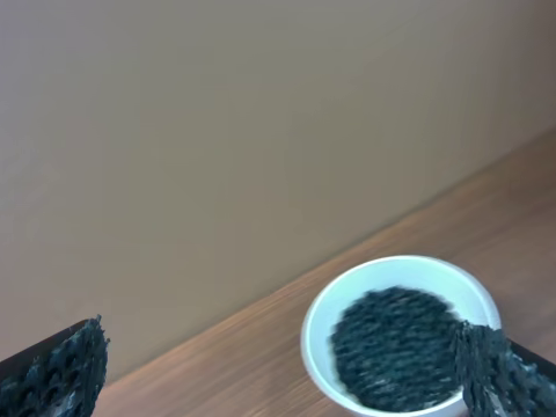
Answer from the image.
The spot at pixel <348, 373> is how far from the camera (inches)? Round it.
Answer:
14 inches
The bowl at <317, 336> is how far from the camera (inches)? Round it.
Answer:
15 inches
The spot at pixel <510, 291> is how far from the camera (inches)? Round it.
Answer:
16 inches
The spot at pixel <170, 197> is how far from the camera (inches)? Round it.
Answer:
16 inches
